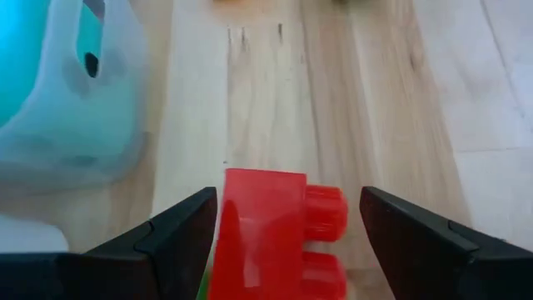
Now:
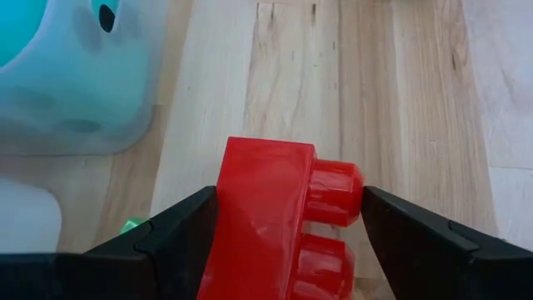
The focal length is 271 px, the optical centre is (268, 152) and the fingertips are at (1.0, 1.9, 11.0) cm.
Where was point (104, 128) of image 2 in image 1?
[100, 160]
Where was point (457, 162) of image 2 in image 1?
[425, 152]
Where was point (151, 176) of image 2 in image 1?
[148, 199]
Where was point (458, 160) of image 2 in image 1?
[425, 150]
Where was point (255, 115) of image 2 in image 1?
[237, 132]
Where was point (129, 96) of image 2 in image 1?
[120, 129]
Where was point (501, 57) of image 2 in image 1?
[453, 53]
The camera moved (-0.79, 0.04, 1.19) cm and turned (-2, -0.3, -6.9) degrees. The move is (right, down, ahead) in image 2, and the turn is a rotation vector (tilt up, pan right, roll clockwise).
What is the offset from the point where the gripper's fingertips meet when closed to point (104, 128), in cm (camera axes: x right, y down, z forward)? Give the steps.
Same point in image 1: (100, 160)
Lens distortion: small
Without the rotation = (100, 160) rotated by (2, 0.3, 6.9) degrees = (103, 130)
Parallax in y = 130 − 128 = 2 px, too small to triangulate
Depth ≈ 13.3 cm
Right of the camera = (x − centre x) × depth / focal length = (104 − 268) × 13.3 / 271 = -8.0 cm
Down from the camera = (y − centre y) × depth / focal length = (128 − 152) × 13.3 / 271 = -1.2 cm
From the fingertips = (right, down, depth) − fingertips = (-8.0, -1.2, 13.3) − (1.0, 1.9, 11.0) = (-9.0, -3.1, 2.3) cm
If I closed now, would that point be between the fingertips? no
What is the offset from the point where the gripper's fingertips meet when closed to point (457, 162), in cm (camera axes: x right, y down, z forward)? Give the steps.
Same point in image 1: (425, 152)
Lens distortion: small
Without the rotation = (425, 152) rotated by (2, 0.3, 6.9) degrees = (426, 162)
Parallax in x = 426 − 457 = -31 px
Pixels from centre = 426 − 268 = 158 px
Depth = (focal length × move right − pixels from centre × move ahead) / parallax = (271 × (-0.79) − 158 × 1.19) / (-31) = (-214.09 − 188.02) / (-31) = -402.11 / (-31) = 13.0 cm
Right of the camera = (x − centre x) × depth / focal length = (457 − 268) × 13.0 / 271 = 9.1 cm
Down from the camera = (y − centre y) × depth / focal length = (162 − 152) × 13.0 / 271 = 0.5 cm
From the fingertips = (right, down, depth) − fingertips = (9.1, 0.5, 13.0) − (1.0, 1.9, 11.0) = (8.1, -1.4, 2.0) cm
If I closed now, would that point be between the fingertips? no
